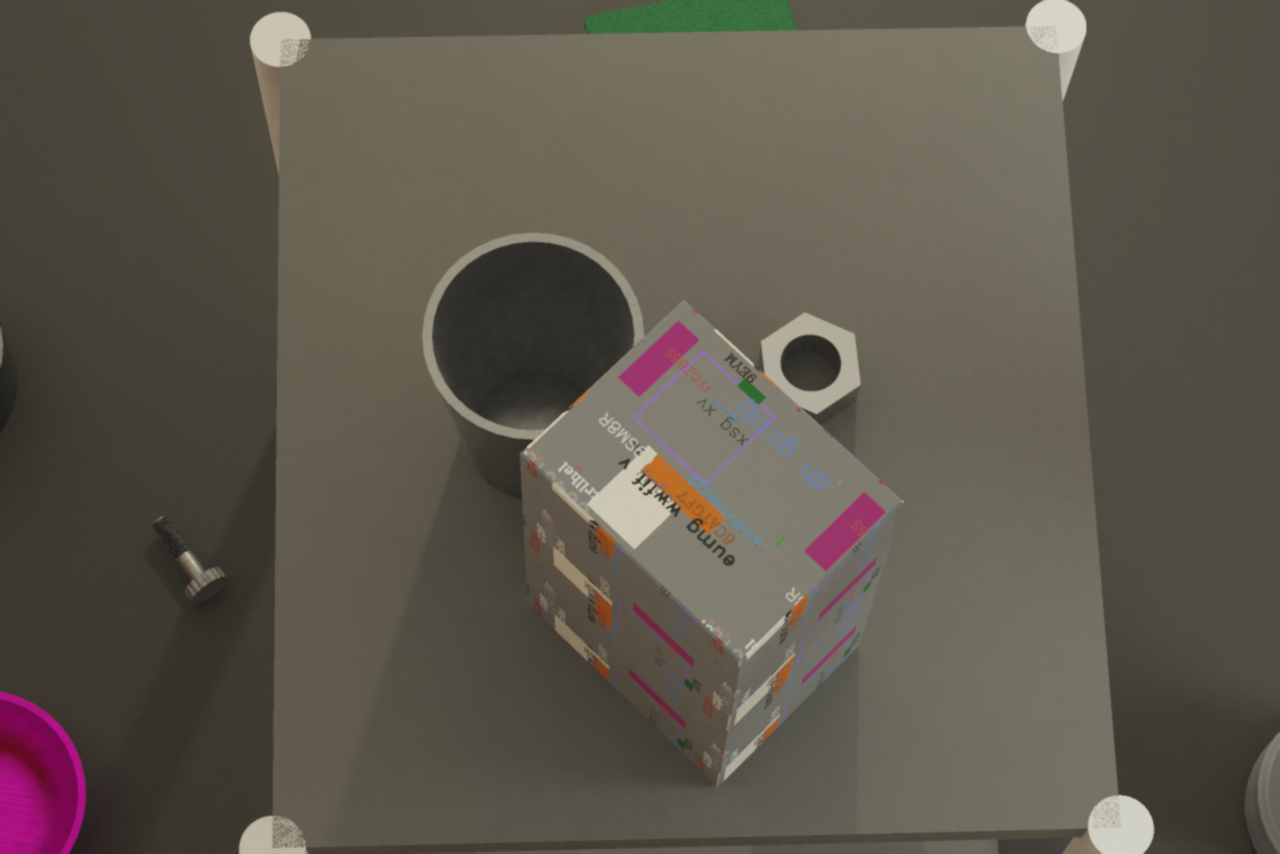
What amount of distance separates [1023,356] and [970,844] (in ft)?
1.029

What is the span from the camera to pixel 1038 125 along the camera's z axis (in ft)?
3.705

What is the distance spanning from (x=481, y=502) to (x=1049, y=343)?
205mm

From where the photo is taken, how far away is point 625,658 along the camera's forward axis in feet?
3.319

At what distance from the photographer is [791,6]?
148.6 centimetres

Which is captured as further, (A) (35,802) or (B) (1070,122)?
(B) (1070,122)

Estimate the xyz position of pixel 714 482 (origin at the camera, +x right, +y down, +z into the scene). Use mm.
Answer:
(22, 16, 918)

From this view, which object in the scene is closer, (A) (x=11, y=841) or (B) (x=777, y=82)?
(B) (x=777, y=82)

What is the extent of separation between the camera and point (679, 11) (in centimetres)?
145.3

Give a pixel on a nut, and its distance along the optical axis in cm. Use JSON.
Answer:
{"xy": [824, 345], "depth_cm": 108.9}

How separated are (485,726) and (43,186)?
0.499m

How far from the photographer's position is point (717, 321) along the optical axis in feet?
3.615

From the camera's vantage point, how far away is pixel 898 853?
1339mm

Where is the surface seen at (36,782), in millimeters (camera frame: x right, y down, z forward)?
(-257, 151, 1351)

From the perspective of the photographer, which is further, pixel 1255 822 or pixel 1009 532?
pixel 1255 822

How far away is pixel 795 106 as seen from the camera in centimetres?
113.0

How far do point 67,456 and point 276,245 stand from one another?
0.135 meters

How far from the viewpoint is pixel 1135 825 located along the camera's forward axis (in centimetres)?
104.5

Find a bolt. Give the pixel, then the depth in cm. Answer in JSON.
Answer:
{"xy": [190, 564], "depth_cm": 137.6}
